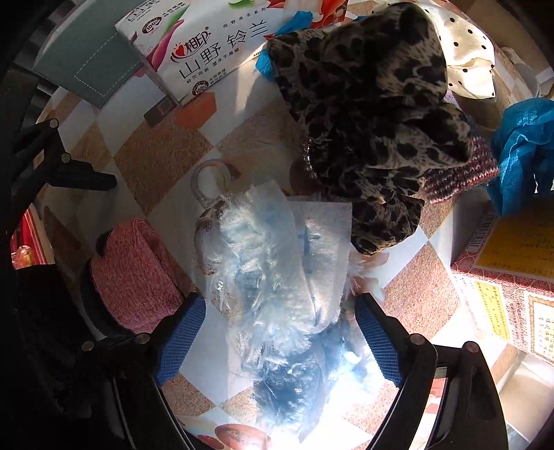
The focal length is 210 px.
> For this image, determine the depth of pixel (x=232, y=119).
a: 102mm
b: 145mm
a
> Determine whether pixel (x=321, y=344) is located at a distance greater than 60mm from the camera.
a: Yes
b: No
a
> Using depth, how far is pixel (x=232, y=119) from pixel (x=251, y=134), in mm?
15mm.
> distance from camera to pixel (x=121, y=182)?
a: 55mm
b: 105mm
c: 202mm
b
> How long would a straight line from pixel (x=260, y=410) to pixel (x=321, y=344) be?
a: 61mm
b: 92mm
a
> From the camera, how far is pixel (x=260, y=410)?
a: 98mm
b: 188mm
a
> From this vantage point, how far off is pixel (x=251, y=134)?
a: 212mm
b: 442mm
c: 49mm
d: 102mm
d
